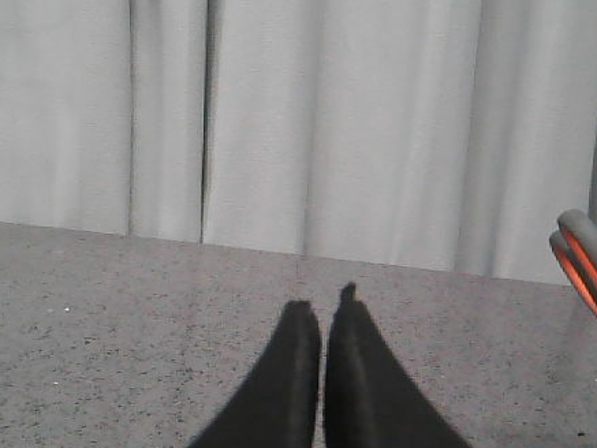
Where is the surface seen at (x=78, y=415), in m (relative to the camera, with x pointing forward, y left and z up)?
(0.405, 0.125, -0.108)

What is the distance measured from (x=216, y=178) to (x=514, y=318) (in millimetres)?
307

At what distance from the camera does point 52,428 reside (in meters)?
0.392

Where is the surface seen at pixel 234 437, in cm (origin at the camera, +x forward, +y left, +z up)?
(7.5, 0.7, -2.2)

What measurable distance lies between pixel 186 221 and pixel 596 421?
1.323 feet

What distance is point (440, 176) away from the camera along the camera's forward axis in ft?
2.160

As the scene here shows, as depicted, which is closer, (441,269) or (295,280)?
(295,280)

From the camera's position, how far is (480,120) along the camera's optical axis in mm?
666

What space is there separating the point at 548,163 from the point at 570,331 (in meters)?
0.167

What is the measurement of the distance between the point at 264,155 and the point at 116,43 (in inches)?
6.88

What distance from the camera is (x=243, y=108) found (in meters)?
0.643

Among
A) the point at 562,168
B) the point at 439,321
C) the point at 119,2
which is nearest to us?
the point at 439,321

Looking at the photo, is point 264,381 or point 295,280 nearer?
point 264,381

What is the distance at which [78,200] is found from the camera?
0.677m

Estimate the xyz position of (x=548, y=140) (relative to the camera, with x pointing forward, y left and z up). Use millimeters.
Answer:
(647, -245, 82)

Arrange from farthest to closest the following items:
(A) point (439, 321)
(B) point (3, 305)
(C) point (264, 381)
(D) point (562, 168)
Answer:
1. (D) point (562, 168)
2. (A) point (439, 321)
3. (B) point (3, 305)
4. (C) point (264, 381)

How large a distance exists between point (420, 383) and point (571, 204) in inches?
12.12

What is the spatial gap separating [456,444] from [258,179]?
0.599 metres

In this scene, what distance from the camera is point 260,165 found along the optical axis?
2.172ft

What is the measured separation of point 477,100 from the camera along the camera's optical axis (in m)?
0.657

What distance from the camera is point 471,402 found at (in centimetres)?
46.1

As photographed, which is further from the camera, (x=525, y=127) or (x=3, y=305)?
(x=525, y=127)

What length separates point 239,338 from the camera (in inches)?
20.14
